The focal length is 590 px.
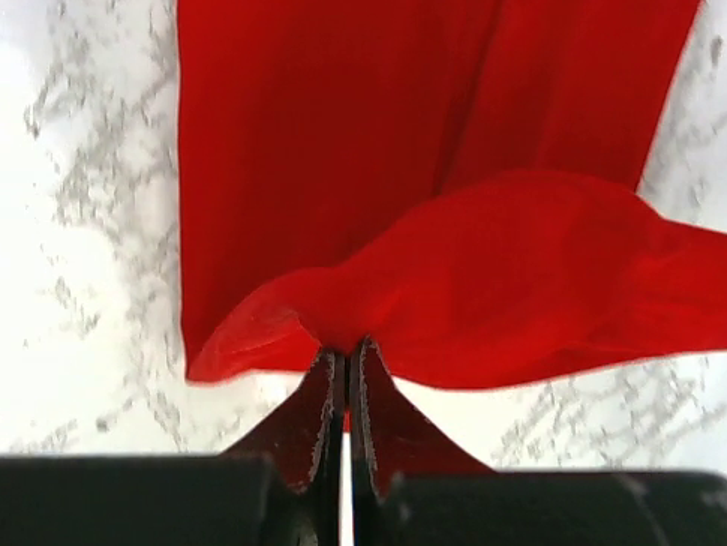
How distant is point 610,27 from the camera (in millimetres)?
270

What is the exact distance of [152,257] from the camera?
0.251 meters

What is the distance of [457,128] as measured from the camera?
26.6 centimetres

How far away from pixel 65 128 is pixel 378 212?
0.429ft

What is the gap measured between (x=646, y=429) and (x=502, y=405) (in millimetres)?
125

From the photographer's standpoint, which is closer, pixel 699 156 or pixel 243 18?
pixel 243 18

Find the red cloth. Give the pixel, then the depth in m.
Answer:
[526, 272], 0.185 m

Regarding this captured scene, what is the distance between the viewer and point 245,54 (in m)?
0.227

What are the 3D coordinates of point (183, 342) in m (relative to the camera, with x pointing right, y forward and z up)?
(-0.083, 0.269, -0.032)

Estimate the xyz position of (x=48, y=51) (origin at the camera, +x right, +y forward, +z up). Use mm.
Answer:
(-115, 212, 81)

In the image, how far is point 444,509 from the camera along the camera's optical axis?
0.105ft

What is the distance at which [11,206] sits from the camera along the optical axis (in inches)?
8.91

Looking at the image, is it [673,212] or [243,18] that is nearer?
[243,18]

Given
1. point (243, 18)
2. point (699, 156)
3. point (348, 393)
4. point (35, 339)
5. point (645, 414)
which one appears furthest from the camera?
point (645, 414)

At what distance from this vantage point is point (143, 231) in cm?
24.6

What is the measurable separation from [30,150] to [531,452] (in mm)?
320

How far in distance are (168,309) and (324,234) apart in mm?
78

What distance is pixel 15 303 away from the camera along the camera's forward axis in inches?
9.44
